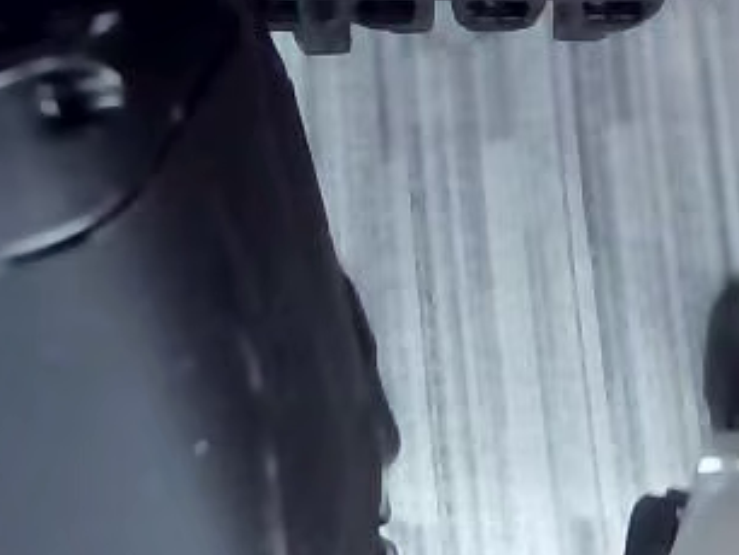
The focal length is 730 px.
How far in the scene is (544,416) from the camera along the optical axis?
640 mm

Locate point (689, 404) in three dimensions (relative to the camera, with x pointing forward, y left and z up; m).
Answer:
(0.600, -0.259, -0.101)

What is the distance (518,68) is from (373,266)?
0.221 meters

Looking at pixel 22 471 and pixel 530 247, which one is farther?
pixel 530 247

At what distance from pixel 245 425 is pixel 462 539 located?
0.652 meters

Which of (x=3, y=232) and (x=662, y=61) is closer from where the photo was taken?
(x=3, y=232)

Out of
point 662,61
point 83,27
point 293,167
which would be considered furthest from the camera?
point 662,61

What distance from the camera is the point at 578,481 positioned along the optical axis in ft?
2.093

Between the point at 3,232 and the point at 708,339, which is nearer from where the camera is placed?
the point at 3,232

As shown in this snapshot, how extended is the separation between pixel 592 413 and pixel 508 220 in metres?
0.176

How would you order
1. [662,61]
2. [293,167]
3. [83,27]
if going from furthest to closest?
[662,61] → [293,167] → [83,27]

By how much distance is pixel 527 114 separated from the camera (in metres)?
0.611

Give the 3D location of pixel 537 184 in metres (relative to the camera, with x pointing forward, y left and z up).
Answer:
(0.616, -0.144, 0.080)

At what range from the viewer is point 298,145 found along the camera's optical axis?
0.071 m

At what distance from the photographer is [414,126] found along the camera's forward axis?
646mm

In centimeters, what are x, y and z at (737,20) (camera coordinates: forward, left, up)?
(55.4, -29.4, 20.5)

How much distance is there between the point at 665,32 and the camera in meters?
0.569

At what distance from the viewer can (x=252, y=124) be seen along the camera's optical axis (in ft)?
0.206

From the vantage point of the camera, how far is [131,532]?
0.070 meters

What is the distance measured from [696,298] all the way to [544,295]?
12.0 cm

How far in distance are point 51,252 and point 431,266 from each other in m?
0.608

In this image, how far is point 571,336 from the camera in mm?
623

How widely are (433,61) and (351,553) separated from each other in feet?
1.939
